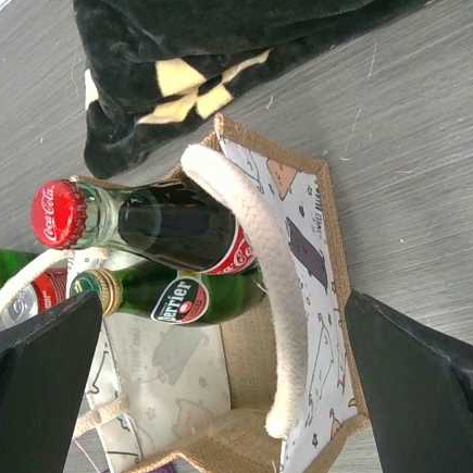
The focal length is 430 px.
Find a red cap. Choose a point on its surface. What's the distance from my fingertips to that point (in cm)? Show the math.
Where the fingertips would meet: at (221, 300), depth ≈ 14.9 cm
Red cap: at (58, 207), depth ≈ 16.1 cm
Ahead = object depth - fingertip depth = 16.1 - 14.9 = 1.2 cm
Right of the fingertips ≈ -6.2 cm
Down from the fingertips ≈ -3.4 cm
Distance = √(ahead² + right² + down²) = √(1.2² + (-6.2)² + (-3.4)²) = 7.2 cm
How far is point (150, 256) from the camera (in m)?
0.217
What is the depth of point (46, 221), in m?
0.163
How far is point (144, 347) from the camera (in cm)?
32.2
